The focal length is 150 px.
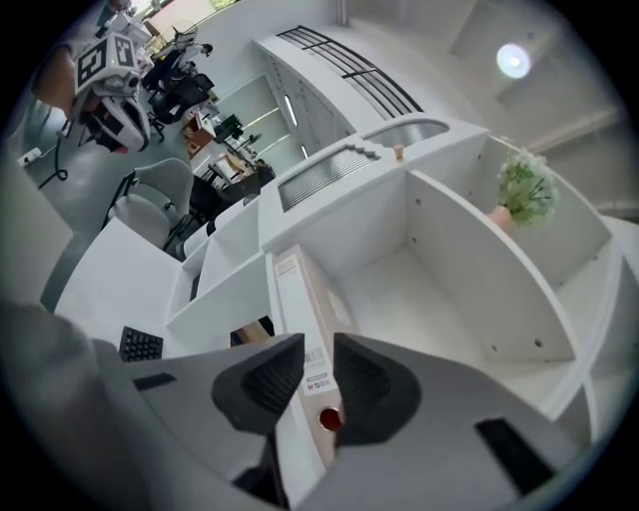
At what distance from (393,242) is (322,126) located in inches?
132.58

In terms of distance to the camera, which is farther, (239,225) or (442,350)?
(239,225)

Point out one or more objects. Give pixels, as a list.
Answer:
- potted plant [524, 189]

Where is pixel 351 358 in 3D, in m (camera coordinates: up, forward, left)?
(-0.064, 0.082, -0.020)

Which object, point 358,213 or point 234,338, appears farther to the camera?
point 234,338

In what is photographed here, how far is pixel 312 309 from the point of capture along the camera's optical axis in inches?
7.04

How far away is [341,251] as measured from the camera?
34.3cm

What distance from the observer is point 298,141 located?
16.139 ft

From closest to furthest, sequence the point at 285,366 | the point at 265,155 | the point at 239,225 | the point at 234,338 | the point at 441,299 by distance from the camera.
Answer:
the point at 285,366 → the point at 441,299 → the point at 239,225 → the point at 234,338 → the point at 265,155

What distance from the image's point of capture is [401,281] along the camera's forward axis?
1.195 ft

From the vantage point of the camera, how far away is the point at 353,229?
12.05 inches

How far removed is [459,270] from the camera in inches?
8.83

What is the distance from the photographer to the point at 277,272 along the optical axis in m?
0.24

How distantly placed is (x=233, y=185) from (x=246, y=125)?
14.725 feet

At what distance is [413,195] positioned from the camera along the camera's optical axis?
261 mm

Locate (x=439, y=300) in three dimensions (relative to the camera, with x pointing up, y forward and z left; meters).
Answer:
(-0.107, 0.298, -0.288)

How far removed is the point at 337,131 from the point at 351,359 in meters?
3.13

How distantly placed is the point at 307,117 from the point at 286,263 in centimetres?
426.6
